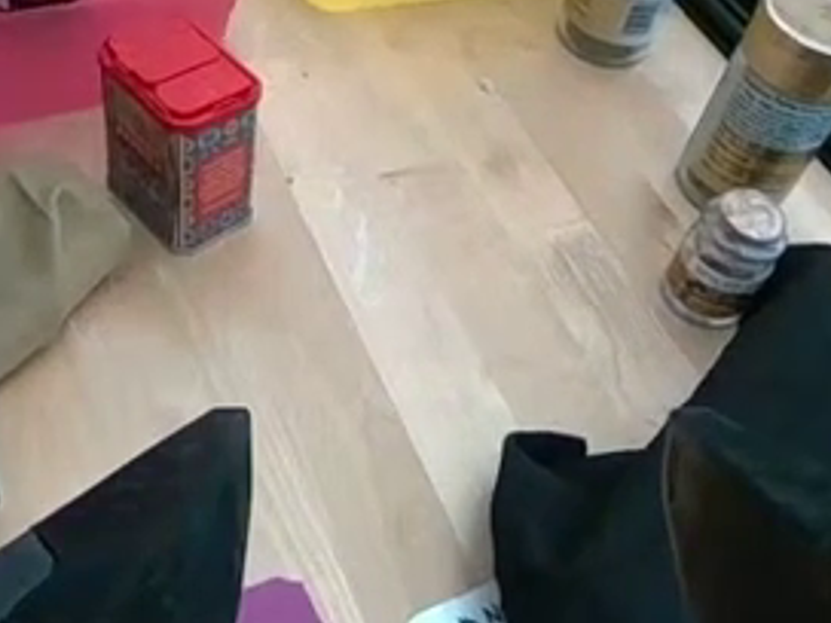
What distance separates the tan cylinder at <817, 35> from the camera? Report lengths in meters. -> Approximately 0.443 m.
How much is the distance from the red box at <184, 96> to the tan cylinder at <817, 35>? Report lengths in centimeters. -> About 28.1 cm.
